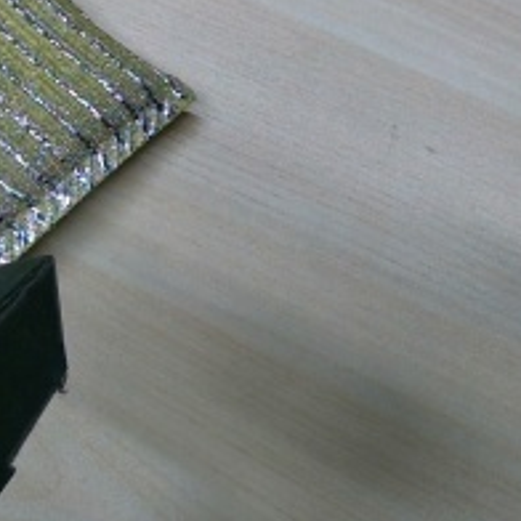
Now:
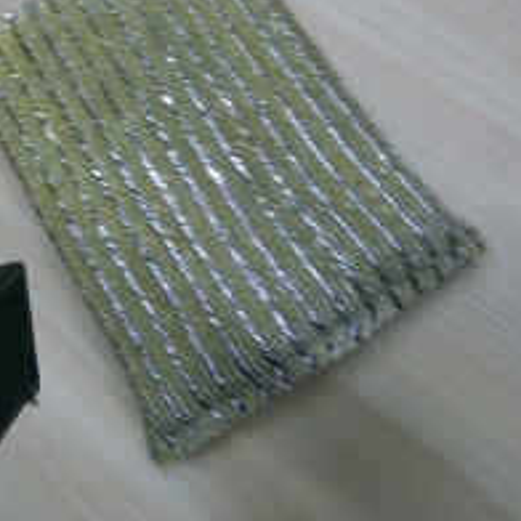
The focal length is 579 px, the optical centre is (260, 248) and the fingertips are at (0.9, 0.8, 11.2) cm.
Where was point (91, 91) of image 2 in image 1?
out of view
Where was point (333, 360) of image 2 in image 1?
[46, 229]
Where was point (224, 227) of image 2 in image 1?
out of view
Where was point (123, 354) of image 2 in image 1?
out of view
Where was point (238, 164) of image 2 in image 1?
out of view
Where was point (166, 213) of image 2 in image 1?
out of view
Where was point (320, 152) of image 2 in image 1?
out of view
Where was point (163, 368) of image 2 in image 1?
out of view
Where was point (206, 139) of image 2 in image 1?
out of view
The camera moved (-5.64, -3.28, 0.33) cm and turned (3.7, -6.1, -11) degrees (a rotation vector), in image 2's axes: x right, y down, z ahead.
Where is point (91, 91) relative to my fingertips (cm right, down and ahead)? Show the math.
Same point in image 1: out of view, so can't triangulate
Estimated depth ≈ 16.6 cm
Right of the camera = (x - centre x) * depth / focal length = (91 - 260) * 16.6 / 579 = -4.8 cm
Down from the camera = (y - centre y) * depth / focal length = (91 - 248) * 16.6 / 579 = -4.5 cm
From the fingertips = (right, down, depth) - fingertips = (-4.8, -4.5, 16.6) - (0.9, 0.8, 11.2) = (-5.7, -5.3, 5.4) cm
Is that point where the fingertips would close? no
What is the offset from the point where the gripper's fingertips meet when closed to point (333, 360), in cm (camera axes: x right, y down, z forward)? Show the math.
Same point in image 1: (46, 229)
Lens distortion: small
Without the rotation = (46, 229) rotated by (-3.7, 6.1, 11) degrees = (117, 233)
Disparity in x = 117 - 333 = -216 px
Pixels from centre = 117 - 260 = -143 px
Depth = (focal length * move right - pixels from centre * move ahead) / disparity = (579 * (-5.64) - (-143) * 0.33) / (-216) = (-3265.56 - (-47.19)) / (-216) = -3218.37 / (-216) = 14.9 cm
Right of the camera = (x - centre x) * depth / focal length = (333 - 260) * 14.9 / 579 = 1.9 cm
Down from the camera = (y - centre y) * depth / focal length = (360 - 248) * 14.9 / 579 = 2.9 cm
From the fingertips = (right, down, depth) - fingertips = (1.9, 2.9, 14.9) - (0.9, 0.8, 11.2) = (1.0, 2.1, 3.7) cm
Is that point where the fingertips would close? no
